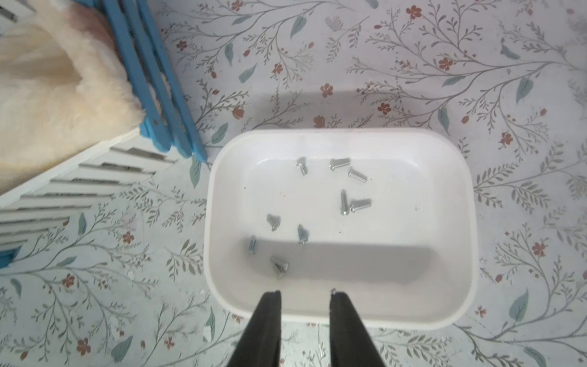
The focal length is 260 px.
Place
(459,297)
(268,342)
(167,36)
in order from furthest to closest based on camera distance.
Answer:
(167,36), (459,297), (268,342)

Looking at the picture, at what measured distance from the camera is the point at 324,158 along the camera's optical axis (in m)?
0.304

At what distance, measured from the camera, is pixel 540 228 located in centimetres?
26.9

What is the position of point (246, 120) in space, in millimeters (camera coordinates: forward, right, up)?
(330, -60, 77)

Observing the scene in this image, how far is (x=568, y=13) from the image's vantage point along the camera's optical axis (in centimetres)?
28.0

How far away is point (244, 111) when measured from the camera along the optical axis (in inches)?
13.04

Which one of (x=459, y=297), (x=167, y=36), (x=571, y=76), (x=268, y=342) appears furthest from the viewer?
(x=167, y=36)

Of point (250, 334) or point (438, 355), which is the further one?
point (438, 355)

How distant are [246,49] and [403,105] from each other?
0.710 ft

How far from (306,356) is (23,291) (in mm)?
373

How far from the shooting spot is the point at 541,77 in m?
0.280

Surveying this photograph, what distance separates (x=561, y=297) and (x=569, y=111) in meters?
0.190

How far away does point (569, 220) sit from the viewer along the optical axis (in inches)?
10.46

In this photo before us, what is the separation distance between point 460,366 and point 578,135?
26.9 cm

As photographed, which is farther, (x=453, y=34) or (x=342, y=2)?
(x=342, y=2)

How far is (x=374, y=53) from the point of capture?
312mm

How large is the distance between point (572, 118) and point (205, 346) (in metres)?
0.485

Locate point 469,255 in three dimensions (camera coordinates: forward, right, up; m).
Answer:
(0.222, 0.154, -0.058)

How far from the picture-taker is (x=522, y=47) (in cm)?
28.5

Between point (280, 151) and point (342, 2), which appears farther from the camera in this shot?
point (342, 2)

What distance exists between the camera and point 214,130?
33.5 cm

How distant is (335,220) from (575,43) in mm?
343

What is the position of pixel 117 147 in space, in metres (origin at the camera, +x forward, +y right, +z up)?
(0.246, -0.166, 0.032)
